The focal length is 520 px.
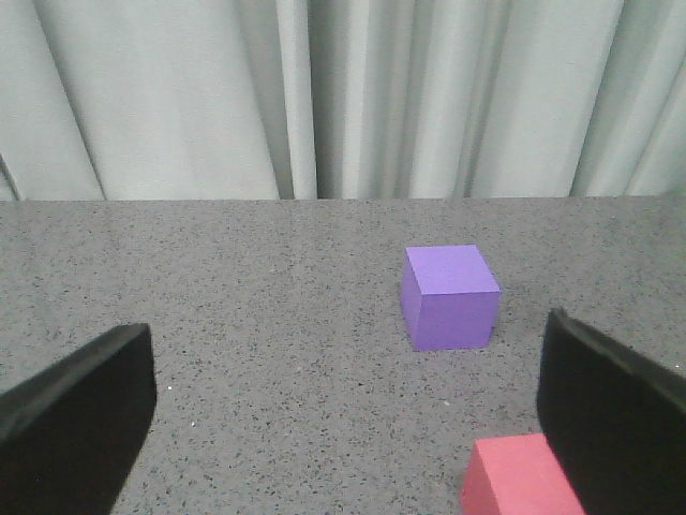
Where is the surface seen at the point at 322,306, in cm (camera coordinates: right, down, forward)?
(-1.9, 6.4, 46.3)

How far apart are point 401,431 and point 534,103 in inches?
15.56

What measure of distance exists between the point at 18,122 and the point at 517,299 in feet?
1.702

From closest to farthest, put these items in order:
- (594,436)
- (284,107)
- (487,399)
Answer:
(594,436) → (487,399) → (284,107)

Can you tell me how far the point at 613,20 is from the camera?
52.6cm

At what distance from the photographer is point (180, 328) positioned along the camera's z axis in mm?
437

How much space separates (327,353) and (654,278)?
0.329 metres

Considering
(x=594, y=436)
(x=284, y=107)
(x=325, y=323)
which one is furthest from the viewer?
(x=284, y=107)

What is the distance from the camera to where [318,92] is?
585 mm

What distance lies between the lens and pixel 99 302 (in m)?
0.462

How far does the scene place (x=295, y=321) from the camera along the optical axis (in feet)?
1.467

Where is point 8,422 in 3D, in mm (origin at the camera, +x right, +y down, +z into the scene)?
(-39, 22, 62)

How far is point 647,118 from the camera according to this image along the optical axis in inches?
23.27

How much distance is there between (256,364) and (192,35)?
0.319 meters

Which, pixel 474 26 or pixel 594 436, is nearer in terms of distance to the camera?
pixel 594 436

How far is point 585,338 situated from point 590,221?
22.06 inches

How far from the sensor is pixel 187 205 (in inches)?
23.50

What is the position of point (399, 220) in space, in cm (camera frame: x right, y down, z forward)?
(6.2, -1.5, 58.3)

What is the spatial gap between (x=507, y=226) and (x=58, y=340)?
1.463 feet

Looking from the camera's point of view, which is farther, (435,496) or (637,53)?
(637,53)

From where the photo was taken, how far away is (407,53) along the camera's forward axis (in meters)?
0.572

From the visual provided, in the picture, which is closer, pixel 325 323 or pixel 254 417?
pixel 254 417

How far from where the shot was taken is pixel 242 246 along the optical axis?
534 millimetres
